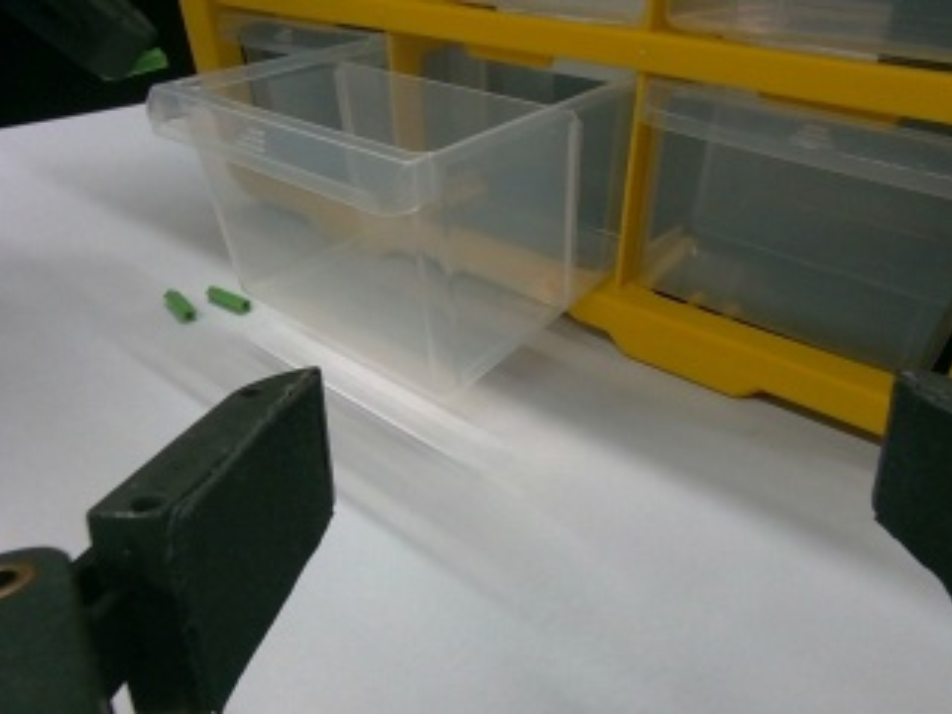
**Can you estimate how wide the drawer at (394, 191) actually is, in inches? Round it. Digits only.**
6

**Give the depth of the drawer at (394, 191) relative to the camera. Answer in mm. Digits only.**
155

